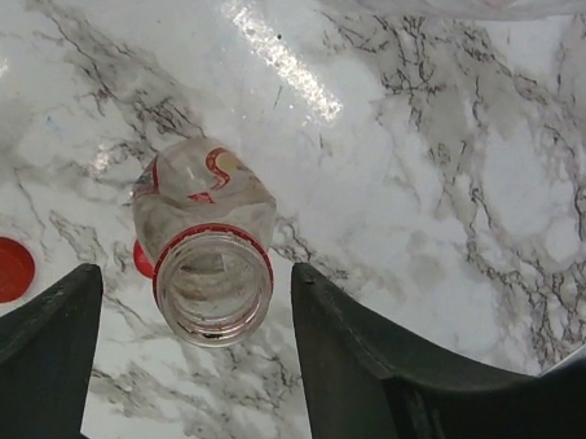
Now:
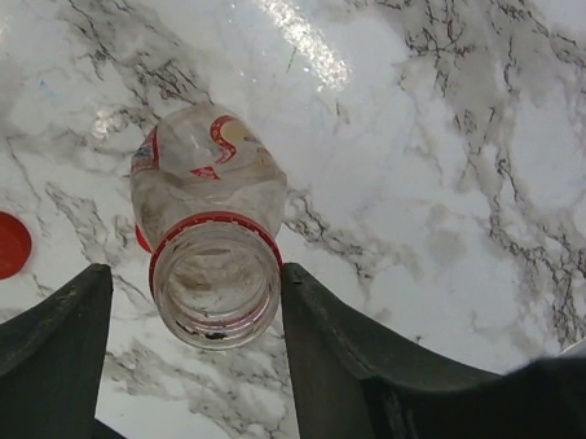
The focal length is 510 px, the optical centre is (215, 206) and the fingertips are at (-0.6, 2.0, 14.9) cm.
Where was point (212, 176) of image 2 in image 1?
[208, 201]
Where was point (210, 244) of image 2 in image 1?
[208, 250]
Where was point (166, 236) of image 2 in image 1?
[168, 244]
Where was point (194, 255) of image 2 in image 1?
[192, 270]
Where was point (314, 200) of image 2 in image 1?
[301, 226]
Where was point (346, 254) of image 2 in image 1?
[332, 278]
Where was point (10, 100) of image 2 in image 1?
[19, 134]
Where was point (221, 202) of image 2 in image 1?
[217, 219]
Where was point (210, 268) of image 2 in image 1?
[205, 285]
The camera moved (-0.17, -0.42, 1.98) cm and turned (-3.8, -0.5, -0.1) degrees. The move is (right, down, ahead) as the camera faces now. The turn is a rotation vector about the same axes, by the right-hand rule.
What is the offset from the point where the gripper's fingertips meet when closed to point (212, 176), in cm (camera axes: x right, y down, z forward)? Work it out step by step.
Same point in image 1: (208, 201)
Lens distortion: small
Corrected for the turn = (208, 201) rotated by (3.8, 0.5, 0.1) degrees = (212, 167)
Disparity in y = 167 - 176 = -9 px, too small to triangulate
Depth by eye ≈ 17.7 cm
Right of the camera = (x - centre x) * depth / focal length = (212 - 215) * 17.7 / 510 = -0.1 cm
Down from the camera = (y - centre y) * depth / focal length = (176 - 206) * 17.7 / 510 = -1.0 cm
From the fingertips = (right, down, depth) - fingertips = (-0.1, -1.0, 17.7) - (-0.6, 2.0, 14.9) = (0.5, -3.0, 2.8) cm
If I closed now, would that point be between the fingertips? no
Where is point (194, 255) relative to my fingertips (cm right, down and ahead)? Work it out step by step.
Same point in image 1: (192, 270)
Lens distortion: small
Corrected for the turn = (192, 270) rotated by (3.8, 0.5, 0.1) degrees = (197, 236)
Disparity in y = 236 - 255 = -19 px
Pixels from centre = 236 - 206 = 30 px
Depth = (focal length * move down - pixels from centre * move ahead) / disparity = (510 * (-0.42) - 30 * 1.98) / (-19) = (-214.2 - 59.4) / (-19) = -273.6 / (-19) = 14.4 cm
Right of the camera = (x - centre x) * depth / focal length = (194 - 215) * 14.4 / 510 = -0.6 cm
Down from the camera = (y - centre y) * depth / focal length = (255 - 206) * 14.4 / 510 = 1.4 cm
From the fingertips = (right, down, depth) - fingertips = (-0.6, 1.4, 14.4) - (-0.6, 2.0, 14.9) = (0.0, -0.6, -0.5) cm
If I closed now, would that point be between the fingertips? yes
